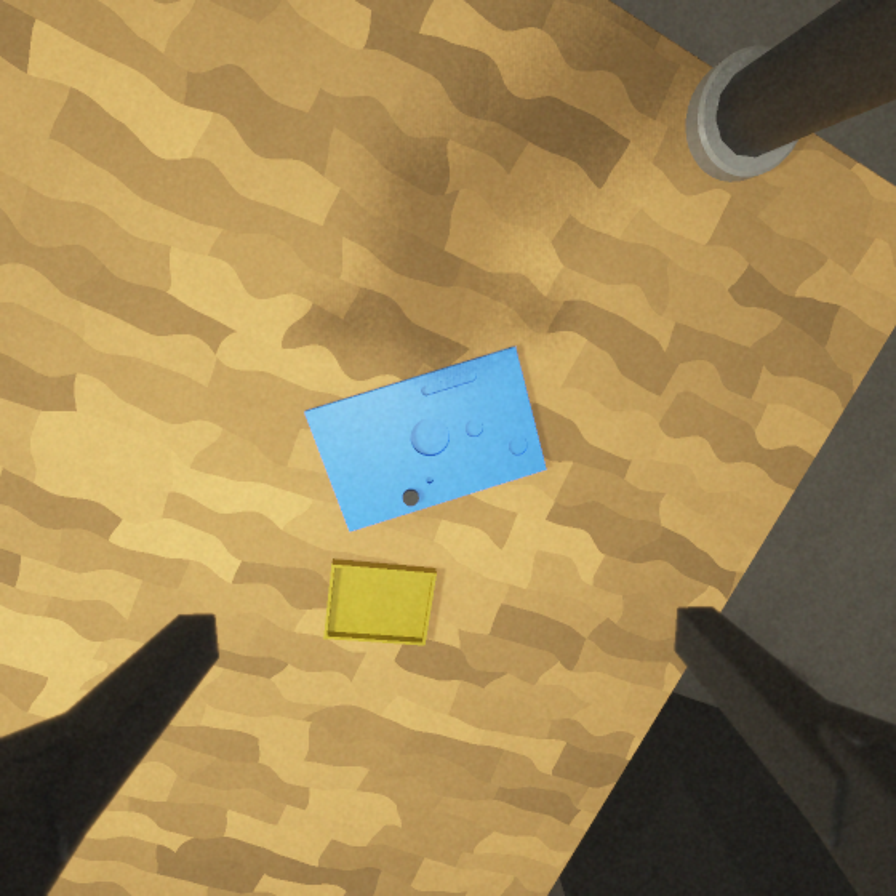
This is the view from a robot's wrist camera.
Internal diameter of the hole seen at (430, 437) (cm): 3.4
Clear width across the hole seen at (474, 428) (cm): 1.6
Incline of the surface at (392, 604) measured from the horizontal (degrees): 0
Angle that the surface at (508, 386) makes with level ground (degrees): 0
